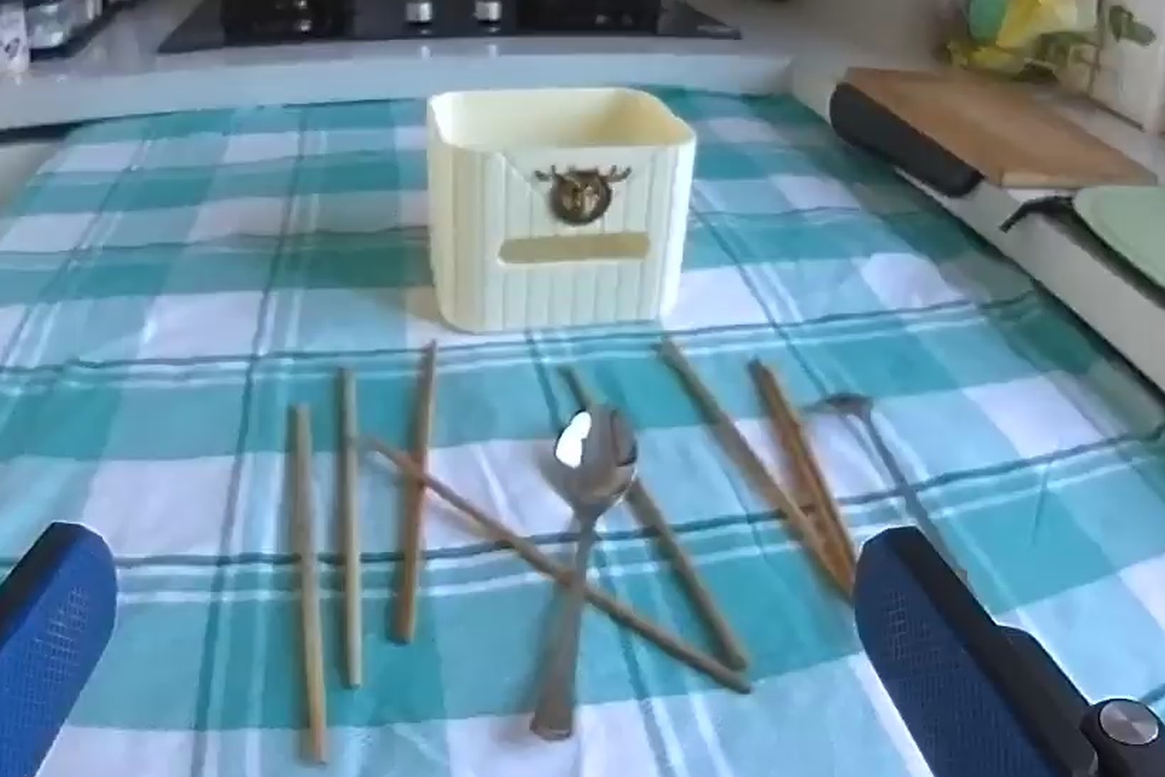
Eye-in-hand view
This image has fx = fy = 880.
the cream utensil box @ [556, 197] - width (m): 0.16
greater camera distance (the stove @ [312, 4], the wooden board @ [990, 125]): stove
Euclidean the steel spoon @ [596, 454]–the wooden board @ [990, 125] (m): 0.59
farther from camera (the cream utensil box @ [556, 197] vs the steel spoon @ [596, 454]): cream utensil box
